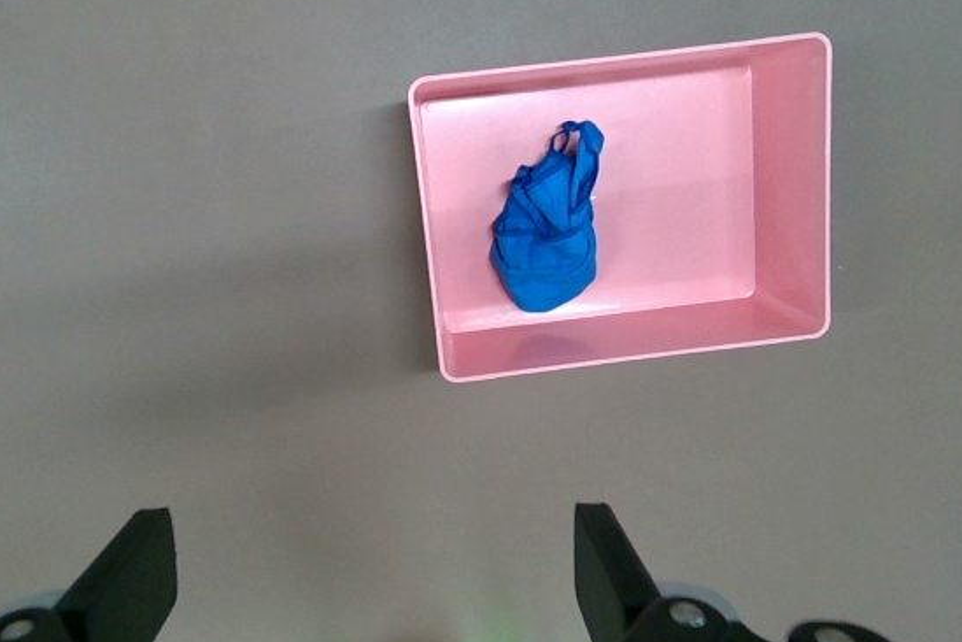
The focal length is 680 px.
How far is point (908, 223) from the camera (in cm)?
62.7
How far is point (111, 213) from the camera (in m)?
0.609
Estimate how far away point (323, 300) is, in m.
0.630
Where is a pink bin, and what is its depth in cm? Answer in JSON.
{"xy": [714, 181], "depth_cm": 61.4}
